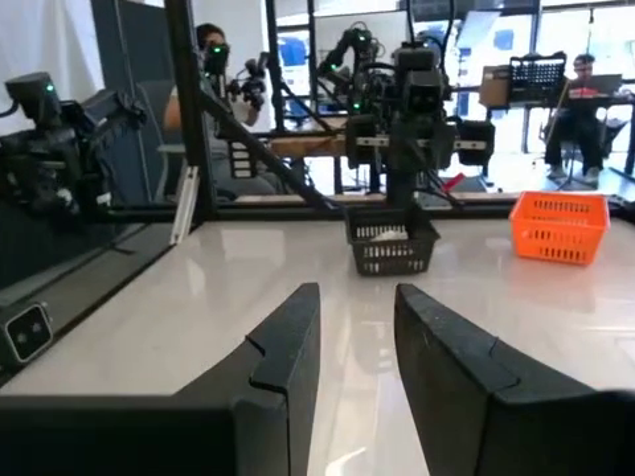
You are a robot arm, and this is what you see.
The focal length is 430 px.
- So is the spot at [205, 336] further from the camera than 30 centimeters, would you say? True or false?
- True
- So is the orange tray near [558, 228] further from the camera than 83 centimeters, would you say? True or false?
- False
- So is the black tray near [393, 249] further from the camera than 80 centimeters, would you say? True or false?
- False
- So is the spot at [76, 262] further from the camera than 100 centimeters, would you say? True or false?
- True
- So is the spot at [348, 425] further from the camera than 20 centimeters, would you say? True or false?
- True
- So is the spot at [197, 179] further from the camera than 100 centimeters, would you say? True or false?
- False
